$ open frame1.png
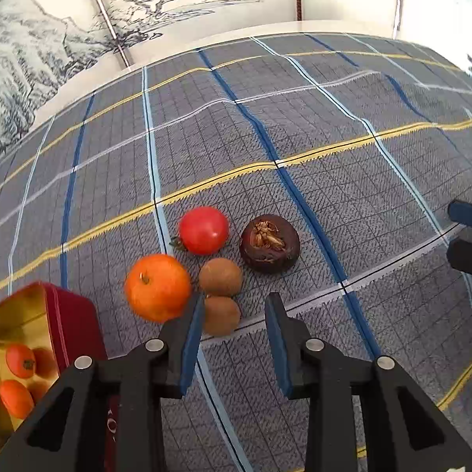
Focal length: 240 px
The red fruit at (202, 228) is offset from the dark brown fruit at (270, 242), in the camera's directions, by 4.0 cm to the left, 0.8 cm up and 0.7 cm forward.
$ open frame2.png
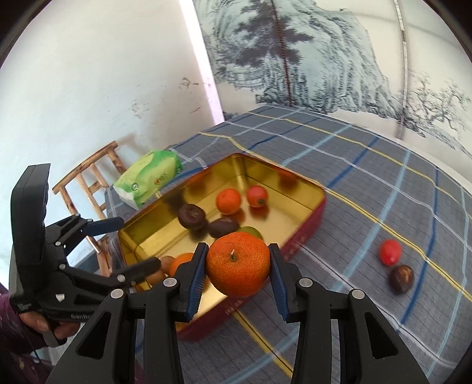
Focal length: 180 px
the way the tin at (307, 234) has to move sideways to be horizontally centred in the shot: left.
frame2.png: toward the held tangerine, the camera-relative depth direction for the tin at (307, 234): closer
